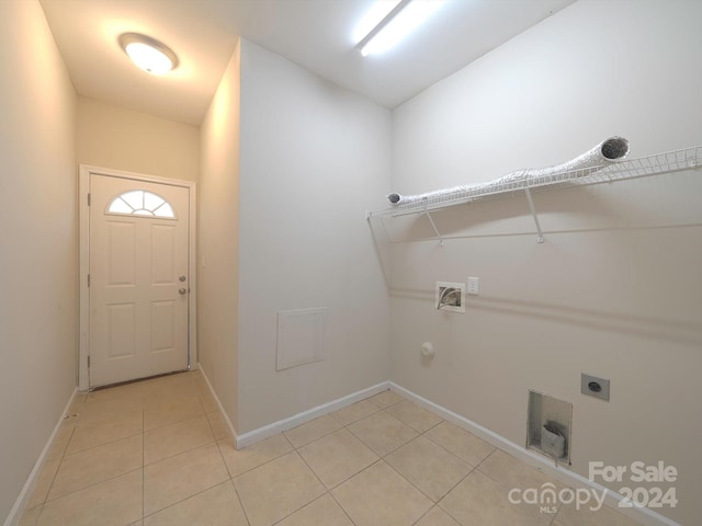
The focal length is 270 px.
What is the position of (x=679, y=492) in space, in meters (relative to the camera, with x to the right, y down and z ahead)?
(1.44, 1.00, 1.17)

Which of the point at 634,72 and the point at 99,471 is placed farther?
the point at 99,471

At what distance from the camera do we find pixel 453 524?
4.06 ft

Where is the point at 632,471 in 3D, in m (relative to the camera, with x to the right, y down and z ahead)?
(1.35, 1.00, 1.29)

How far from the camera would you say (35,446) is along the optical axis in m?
1.46

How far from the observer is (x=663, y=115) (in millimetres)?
1207

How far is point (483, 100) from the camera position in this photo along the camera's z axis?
1865mm

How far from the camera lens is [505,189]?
1.58 meters

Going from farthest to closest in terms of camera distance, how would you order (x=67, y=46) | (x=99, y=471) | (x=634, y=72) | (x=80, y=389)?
(x=80, y=389), (x=67, y=46), (x=99, y=471), (x=634, y=72)

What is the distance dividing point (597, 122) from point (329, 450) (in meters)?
2.41

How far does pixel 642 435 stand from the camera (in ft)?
4.13

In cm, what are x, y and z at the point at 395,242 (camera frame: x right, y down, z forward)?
(41, -19, 244)

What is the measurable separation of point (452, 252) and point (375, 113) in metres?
1.45

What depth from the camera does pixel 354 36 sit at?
1.73m

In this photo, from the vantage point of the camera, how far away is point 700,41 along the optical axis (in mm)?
1133

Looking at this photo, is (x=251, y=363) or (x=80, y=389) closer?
(x=251, y=363)

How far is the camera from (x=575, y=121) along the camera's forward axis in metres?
1.46

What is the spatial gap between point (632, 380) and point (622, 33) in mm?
1693

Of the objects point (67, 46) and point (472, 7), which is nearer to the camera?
point (472, 7)

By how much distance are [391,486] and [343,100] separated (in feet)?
8.80

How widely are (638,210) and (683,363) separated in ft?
2.28

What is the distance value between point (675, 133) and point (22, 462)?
11.2 ft

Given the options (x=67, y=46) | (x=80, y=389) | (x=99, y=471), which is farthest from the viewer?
(x=80, y=389)
